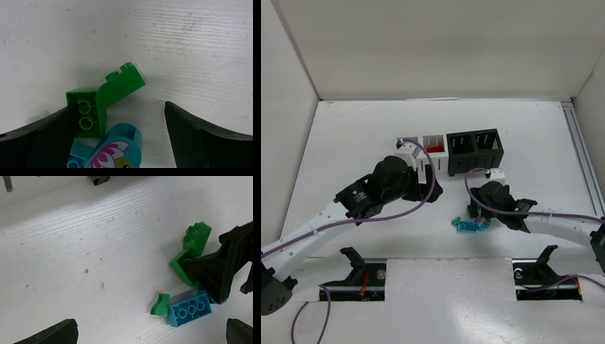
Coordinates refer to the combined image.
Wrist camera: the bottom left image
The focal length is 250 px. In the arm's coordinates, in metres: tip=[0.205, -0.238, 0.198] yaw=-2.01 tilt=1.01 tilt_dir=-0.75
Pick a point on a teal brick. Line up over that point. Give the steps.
Teal brick: at (189, 308)
Where the gripper would land: (90, 317)
Offset right in the picture ≈ 0.139 m
Offset up in the picture ≈ 0.009 m
Picture right, in the arm's axes = (cos(yaw), sin(yaw)) = (cos(-2.01), sin(-2.01)) = (-0.425, -0.905)
Picture up, in the arm's axes = (-sin(yaw), cos(yaw)) = (0.905, -0.425)
Move = offset right * picture right + offset up * picture up = 0.139 * (-0.425, -0.905) + 0.009 * (0.905, -0.425) = (-0.051, -0.130) m
New position = tip + move = (0.205, -0.238) + (-0.051, -0.130) = (0.154, -0.368) m
Length of the move = sqrt((-0.051)^2 + (-0.130)^2) = 0.140 m
Lined up before the move (within 0.02 m)? 0.140 >= 0.02, so no
